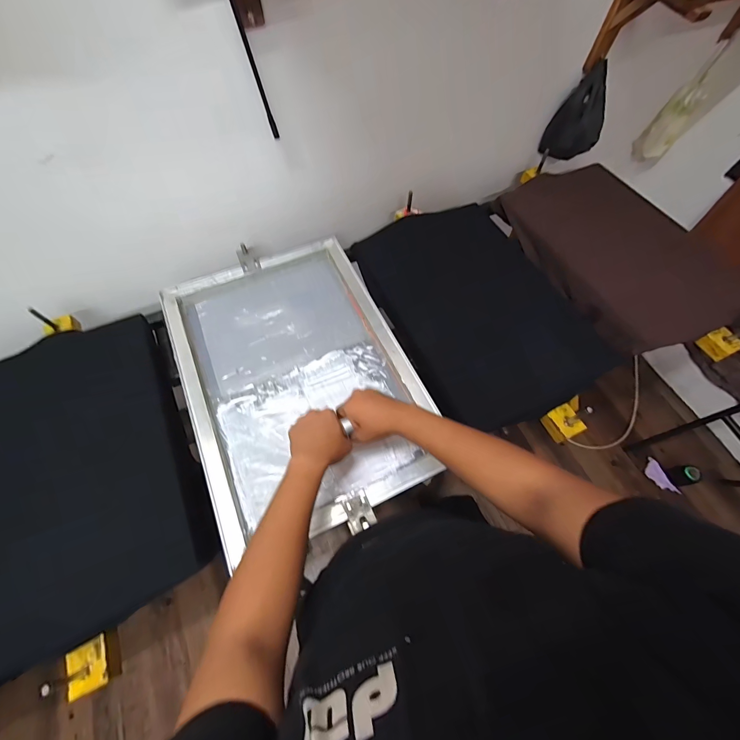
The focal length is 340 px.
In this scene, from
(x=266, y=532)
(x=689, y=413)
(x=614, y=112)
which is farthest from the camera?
(x=689, y=413)

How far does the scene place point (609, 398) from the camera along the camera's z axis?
1637mm

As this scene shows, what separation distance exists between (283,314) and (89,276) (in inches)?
27.17

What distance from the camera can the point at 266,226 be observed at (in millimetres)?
1107

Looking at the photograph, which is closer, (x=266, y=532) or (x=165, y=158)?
(x=266, y=532)

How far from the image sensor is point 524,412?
923 mm

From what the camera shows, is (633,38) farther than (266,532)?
Yes

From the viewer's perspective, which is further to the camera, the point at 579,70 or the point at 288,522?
the point at 579,70

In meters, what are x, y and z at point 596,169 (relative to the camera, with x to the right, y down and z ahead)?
(0.722, -0.637, 1.083)

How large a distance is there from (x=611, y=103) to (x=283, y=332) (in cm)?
151.1

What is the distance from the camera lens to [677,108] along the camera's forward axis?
115.9cm

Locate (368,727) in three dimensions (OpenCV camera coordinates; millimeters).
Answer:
(-1, 214, 204)

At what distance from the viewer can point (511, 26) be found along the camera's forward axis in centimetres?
85.5

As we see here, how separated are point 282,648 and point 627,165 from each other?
1856 millimetres

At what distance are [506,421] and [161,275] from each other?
3.829 ft

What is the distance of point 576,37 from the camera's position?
0.89 metres

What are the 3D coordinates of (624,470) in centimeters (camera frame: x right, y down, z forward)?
(114.6, 45.3, 153.2)

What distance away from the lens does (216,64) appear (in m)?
0.85

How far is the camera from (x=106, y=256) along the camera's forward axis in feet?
3.35

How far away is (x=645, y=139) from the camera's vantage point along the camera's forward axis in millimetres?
1268

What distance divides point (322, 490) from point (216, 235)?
2.904 feet

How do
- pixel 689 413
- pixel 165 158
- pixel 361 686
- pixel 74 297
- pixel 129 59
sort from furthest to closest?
pixel 689 413, pixel 74 297, pixel 165 158, pixel 129 59, pixel 361 686

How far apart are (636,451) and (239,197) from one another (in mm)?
1906
